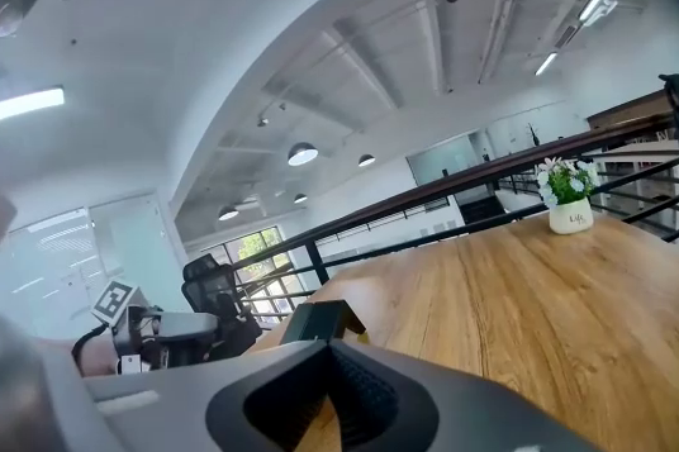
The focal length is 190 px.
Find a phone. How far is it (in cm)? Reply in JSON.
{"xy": [321, 320], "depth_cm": 33.4}
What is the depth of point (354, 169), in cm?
591.7
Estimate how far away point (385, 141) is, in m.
5.279
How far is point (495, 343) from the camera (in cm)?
20.8
